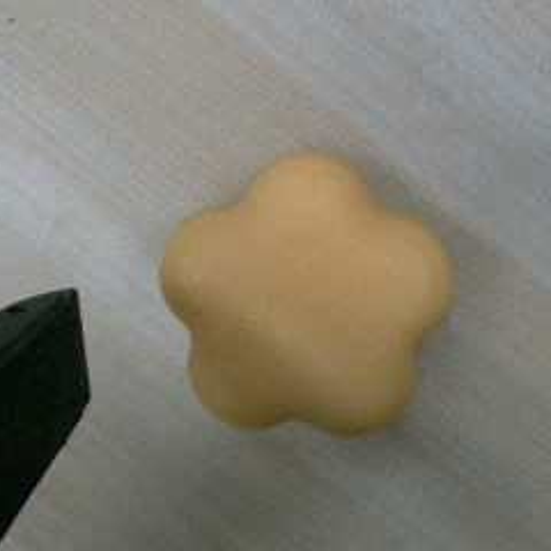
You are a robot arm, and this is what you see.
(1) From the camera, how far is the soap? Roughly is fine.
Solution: Approximately 0.11 metres
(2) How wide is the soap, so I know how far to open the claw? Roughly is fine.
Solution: Approximately 0.06 metres
